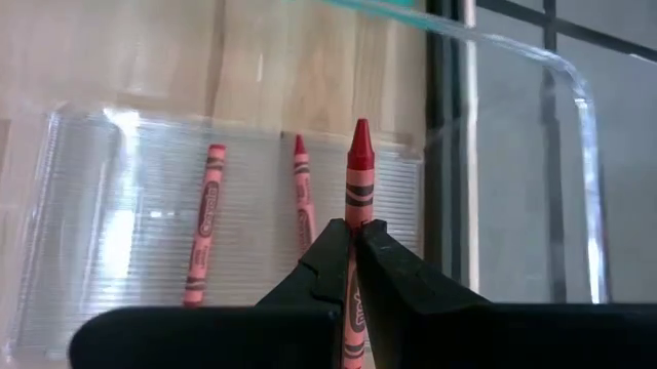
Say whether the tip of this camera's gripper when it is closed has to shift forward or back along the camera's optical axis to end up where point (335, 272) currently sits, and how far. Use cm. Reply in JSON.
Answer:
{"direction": "back", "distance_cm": 3.9}

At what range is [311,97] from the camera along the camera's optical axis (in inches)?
8.08

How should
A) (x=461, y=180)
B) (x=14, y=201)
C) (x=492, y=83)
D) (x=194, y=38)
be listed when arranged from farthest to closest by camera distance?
(x=492, y=83) → (x=461, y=180) → (x=194, y=38) → (x=14, y=201)

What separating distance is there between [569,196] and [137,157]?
295 mm

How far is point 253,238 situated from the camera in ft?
0.61

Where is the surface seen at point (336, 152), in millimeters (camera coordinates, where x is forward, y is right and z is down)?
(205, 7, -19)

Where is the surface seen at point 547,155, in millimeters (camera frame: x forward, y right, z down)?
(247, 167, -20)

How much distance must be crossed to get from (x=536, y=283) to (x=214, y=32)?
266 millimetres

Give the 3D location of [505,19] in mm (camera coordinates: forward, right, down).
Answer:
(255, 139, -126)

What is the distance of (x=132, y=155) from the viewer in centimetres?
17.3

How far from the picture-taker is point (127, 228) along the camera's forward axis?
168 mm

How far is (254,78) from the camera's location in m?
0.20

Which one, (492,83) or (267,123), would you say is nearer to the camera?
(267,123)

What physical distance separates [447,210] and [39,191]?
219mm

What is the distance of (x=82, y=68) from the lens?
172mm

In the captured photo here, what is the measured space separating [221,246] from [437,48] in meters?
0.19

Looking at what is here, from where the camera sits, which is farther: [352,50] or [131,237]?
[352,50]

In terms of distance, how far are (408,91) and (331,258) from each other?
177mm

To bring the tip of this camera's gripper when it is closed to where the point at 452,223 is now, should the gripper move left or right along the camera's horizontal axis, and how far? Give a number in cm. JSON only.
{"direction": "right", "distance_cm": 6.7}

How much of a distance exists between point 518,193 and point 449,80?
93 millimetres

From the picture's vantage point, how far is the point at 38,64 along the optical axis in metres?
0.17

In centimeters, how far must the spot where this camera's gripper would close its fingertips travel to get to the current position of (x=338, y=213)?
9.0

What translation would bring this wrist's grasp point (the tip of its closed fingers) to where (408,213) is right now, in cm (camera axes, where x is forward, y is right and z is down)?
(10.2, 4.2, 0.1)

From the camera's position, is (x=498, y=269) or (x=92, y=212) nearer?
(x=92, y=212)

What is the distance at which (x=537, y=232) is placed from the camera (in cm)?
23.4

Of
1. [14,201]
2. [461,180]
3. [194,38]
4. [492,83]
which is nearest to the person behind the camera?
[14,201]

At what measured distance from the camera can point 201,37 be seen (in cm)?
19.1
